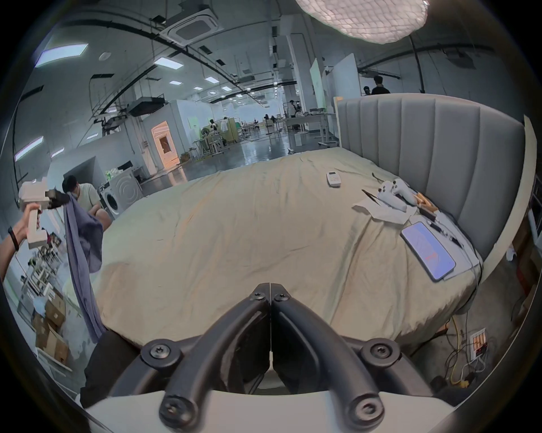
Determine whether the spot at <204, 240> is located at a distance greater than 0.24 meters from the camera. Yes.
